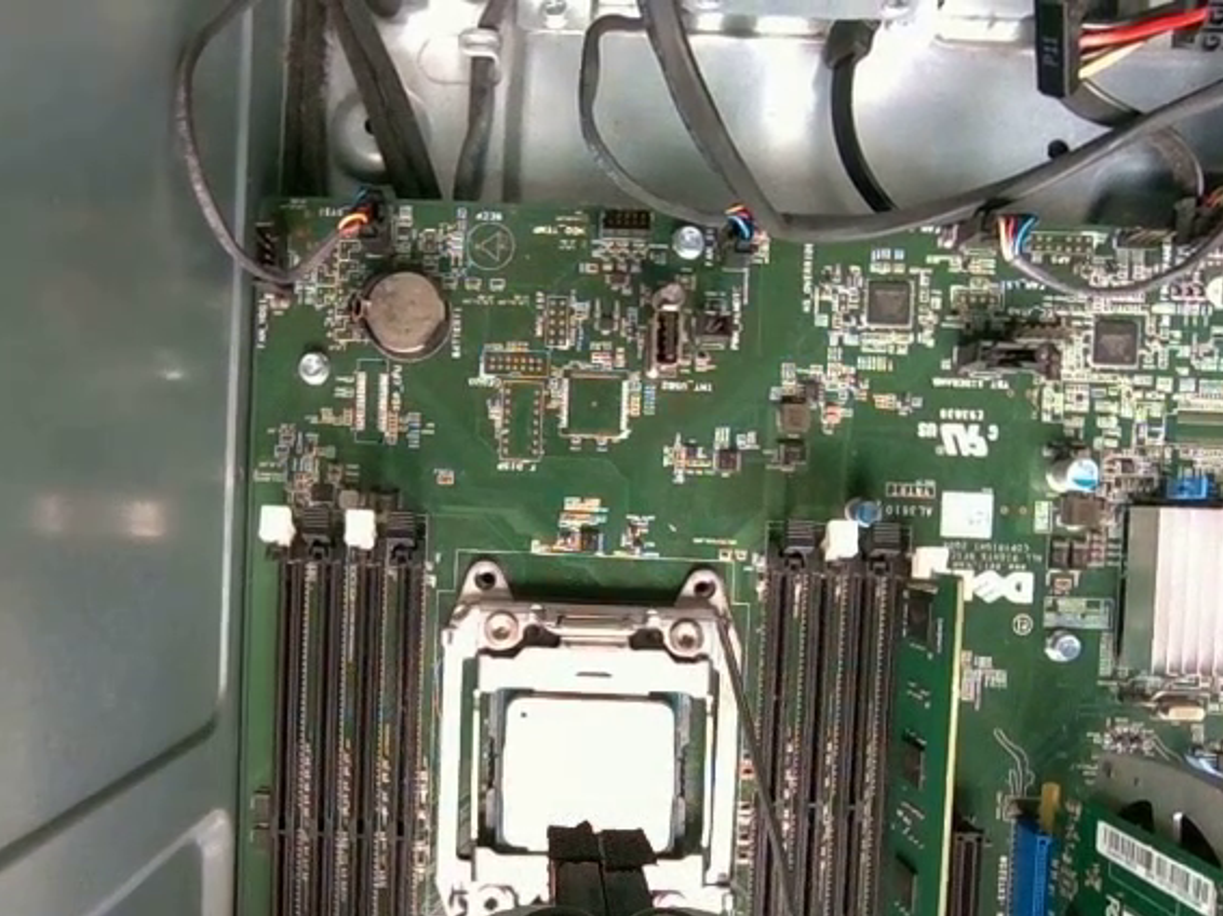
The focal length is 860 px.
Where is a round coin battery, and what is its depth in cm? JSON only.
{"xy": [402, 314], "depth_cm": 21.2}
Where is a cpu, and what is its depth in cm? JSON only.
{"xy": [590, 757], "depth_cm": 21.2}
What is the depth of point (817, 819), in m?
0.215
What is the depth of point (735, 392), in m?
0.217
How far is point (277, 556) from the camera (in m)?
0.208
